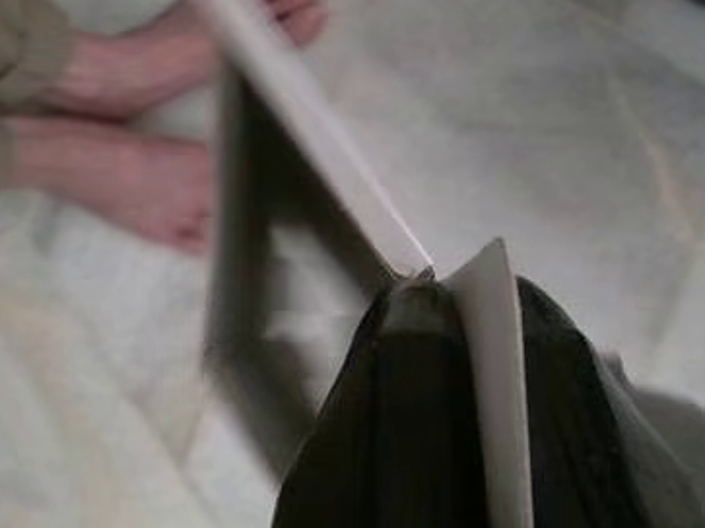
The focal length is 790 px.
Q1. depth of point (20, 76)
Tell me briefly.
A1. The z-distance from the camera to point (20, 76) is 592mm.

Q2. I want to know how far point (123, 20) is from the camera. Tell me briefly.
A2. The image puts point (123, 20) at a depth of 740mm.

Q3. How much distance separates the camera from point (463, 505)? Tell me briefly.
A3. The z-distance from the camera to point (463, 505) is 61mm.

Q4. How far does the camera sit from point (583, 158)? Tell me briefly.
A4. The image puts point (583, 158) at a depth of 654mm.

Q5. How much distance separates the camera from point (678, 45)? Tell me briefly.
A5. The range from the camera to point (678, 45) is 643mm.

